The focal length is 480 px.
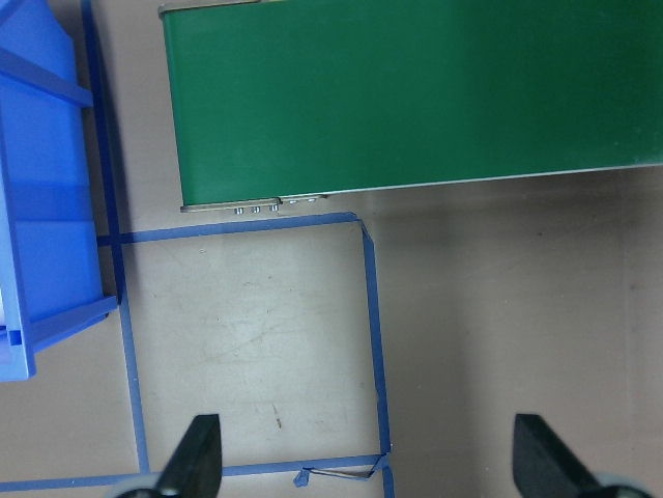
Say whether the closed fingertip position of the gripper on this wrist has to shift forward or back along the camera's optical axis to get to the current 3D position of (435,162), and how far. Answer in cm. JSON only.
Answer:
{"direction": "forward", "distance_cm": 21.6}

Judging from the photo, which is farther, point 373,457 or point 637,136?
point 373,457

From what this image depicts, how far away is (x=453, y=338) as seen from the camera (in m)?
0.458

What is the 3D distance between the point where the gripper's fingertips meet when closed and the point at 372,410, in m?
0.321

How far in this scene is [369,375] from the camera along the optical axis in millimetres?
462

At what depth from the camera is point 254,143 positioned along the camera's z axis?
1.242ft

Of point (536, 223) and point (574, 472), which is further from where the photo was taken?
point (536, 223)

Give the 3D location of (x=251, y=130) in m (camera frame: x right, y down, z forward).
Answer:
(-0.067, -0.093, 0.378)

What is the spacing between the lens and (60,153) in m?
0.404

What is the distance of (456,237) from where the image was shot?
0.450 metres

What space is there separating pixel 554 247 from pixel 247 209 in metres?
0.292

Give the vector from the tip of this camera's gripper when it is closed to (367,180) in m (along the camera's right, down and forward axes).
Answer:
(0.013, -0.112, 0.218)

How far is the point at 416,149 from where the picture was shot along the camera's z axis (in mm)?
377

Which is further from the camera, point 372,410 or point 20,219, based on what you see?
point 372,410

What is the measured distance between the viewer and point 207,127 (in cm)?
37.8

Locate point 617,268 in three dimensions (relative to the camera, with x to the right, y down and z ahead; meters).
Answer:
(0.265, 0.019, 0.451)

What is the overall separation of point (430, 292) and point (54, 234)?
328 mm

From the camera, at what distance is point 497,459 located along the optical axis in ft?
1.534

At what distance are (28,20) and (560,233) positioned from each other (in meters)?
0.484

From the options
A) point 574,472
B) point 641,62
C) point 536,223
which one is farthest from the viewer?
point 536,223

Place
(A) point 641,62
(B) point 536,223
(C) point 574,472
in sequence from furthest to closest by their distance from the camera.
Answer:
(B) point 536,223 → (A) point 641,62 → (C) point 574,472

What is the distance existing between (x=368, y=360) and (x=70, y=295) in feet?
0.885

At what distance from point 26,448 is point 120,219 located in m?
0.251

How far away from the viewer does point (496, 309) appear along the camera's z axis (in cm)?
45.5

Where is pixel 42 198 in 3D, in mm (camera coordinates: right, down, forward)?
(-229, -39, 374)

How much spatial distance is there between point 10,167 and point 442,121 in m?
0.320

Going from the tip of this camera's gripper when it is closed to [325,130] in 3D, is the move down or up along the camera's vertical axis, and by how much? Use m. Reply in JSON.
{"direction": "up", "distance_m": 0.151}
